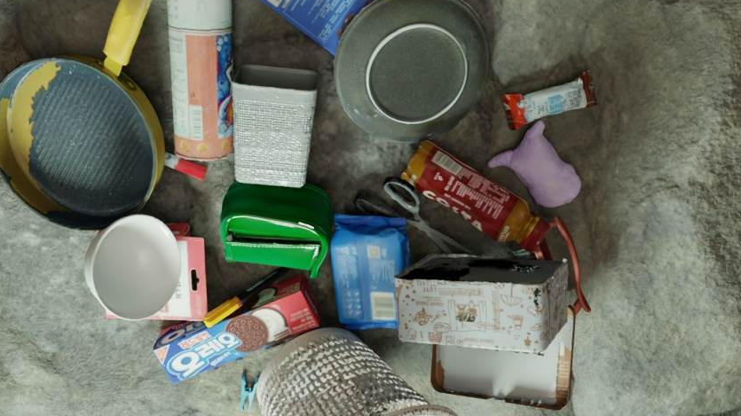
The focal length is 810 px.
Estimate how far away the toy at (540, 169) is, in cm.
96.1
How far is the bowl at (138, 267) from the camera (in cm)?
92.1
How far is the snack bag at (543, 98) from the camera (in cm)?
93.2
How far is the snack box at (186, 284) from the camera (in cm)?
99.3
